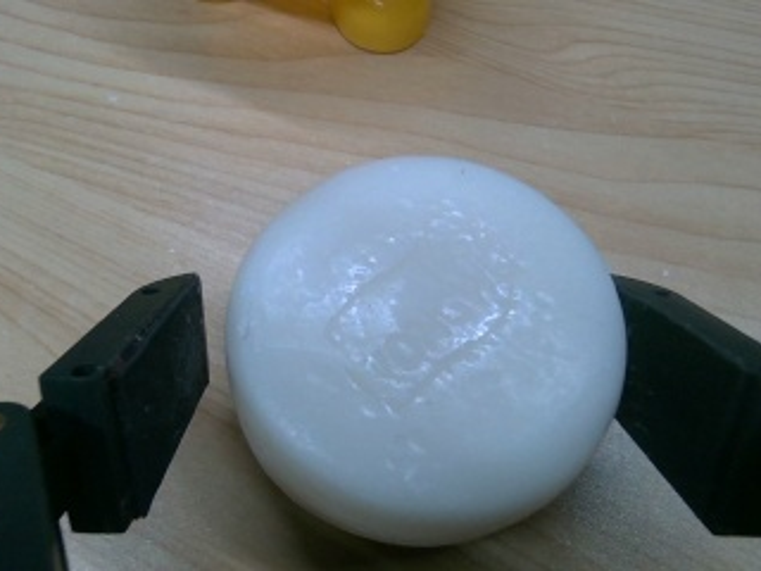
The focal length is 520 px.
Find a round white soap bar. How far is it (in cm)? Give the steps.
Pixel: (426, 319)
Edges: (229, 350), (624, 350)
Span in pixels = 624 - 229 = 395 px
Real span: about 5.8 cm
Distance from the camera = focal length * real span / span in pixels = 520 * 5.8 / 395 = 7.6 cm
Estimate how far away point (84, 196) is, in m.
0.14
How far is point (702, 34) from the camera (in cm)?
16.3
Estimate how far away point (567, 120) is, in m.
0.15
